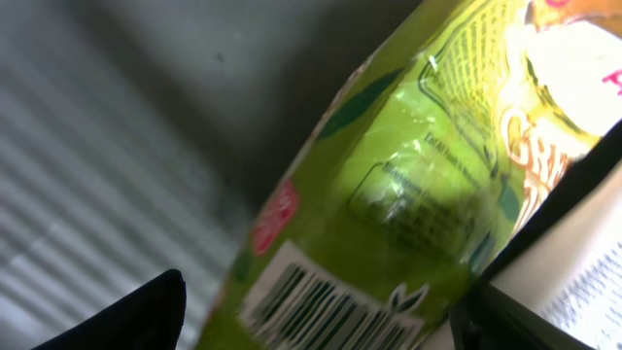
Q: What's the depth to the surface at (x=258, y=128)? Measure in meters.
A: About 0.105 meters.
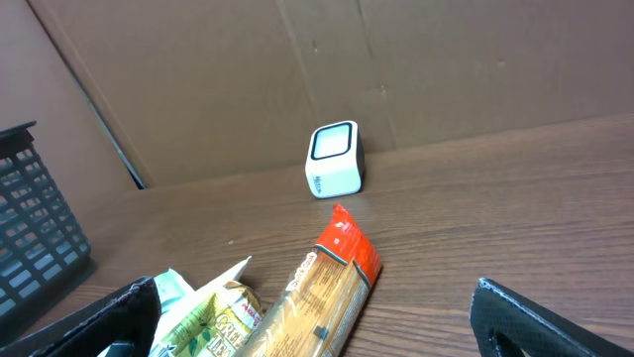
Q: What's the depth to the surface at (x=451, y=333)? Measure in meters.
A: About 0.267 meters.
